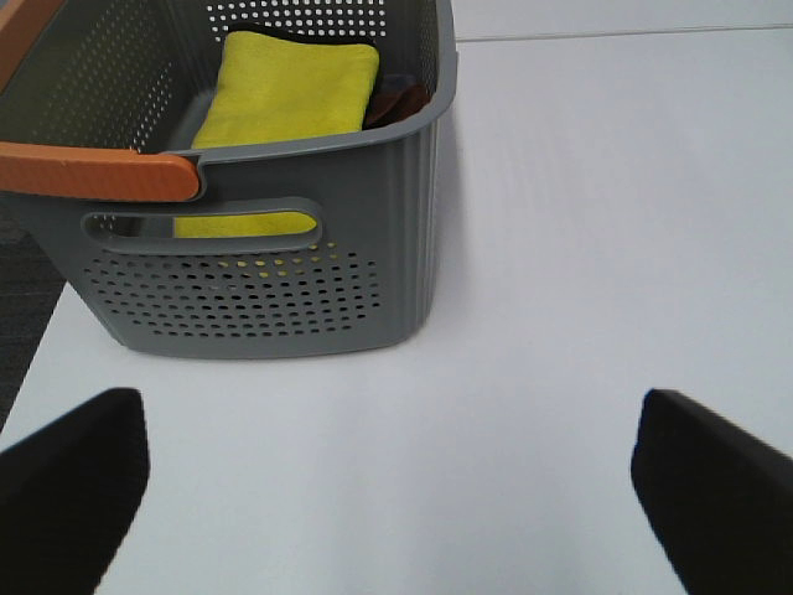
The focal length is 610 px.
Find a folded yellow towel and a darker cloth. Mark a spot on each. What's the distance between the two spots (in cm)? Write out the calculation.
Folded yellow towel: pixel (291, 83), depth ≈ 52.3 cm
Darker cloth: pixel (399, 98), depth ≈ 52.3 cm
Gap in the image plane ≈ 9.3 cm
Depth gap = 52.3 - 52.3 = 0.0 cm
Distance = √(gap in the image plane² + depth gap²) = √(9.3² + 0.0²) = 9.3 cm
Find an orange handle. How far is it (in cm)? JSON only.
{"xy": [98, 171], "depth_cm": 25.6}
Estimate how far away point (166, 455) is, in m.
0.37
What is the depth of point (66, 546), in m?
0.09
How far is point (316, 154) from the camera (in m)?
0.26
